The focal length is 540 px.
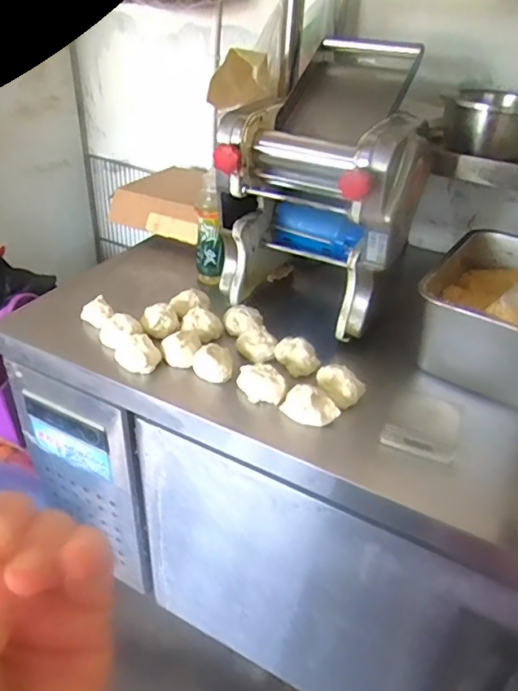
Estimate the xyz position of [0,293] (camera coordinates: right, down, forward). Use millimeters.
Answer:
(-686, -137, 1445)

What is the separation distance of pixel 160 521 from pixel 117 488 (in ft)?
0.350

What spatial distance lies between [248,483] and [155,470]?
204 millimetres

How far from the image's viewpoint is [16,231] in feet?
5.113

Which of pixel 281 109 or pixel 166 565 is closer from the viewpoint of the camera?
pixel 281 109

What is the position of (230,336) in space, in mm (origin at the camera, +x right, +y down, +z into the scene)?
(-52, -17, 988)

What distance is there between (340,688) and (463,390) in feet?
1.968

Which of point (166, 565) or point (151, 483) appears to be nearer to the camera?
point (151, 483)

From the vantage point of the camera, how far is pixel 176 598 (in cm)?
115.2

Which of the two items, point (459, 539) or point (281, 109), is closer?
point (459, 539)

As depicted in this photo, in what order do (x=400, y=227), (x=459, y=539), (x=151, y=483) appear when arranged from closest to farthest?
(x=459, y=539), (x=400, y=227), (x=151, y=483)

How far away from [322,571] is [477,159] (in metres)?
0.748

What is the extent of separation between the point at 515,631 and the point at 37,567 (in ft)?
2.541

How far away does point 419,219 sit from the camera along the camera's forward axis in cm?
131.2

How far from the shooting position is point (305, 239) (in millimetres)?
1040

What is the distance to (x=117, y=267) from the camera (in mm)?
1267

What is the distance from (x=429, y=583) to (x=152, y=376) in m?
0.518

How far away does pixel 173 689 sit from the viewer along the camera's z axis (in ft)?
4.078

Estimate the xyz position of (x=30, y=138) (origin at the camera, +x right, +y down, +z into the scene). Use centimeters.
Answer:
(-62.0, -56.2, 147.8)

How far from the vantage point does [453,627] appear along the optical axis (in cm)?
79.2

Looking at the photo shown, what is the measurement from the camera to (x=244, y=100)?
3.093ft

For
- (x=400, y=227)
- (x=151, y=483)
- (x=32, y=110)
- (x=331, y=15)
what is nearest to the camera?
(x=400, y=227)

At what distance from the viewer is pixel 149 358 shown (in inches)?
34.77
